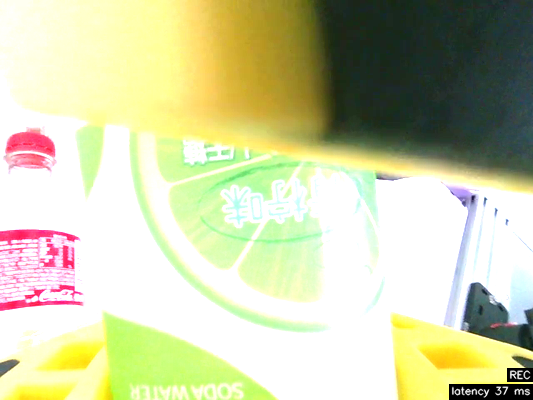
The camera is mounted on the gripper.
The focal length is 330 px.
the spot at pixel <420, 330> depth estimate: 2.9in
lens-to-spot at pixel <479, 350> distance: 2.6in
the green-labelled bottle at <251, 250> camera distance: 2.1in
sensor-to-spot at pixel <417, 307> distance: 15.8in
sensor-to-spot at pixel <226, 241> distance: 2.1in
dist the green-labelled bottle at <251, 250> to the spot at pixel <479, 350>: 2.0in
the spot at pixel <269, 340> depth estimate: 2.0in
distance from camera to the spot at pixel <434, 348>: 2.8in
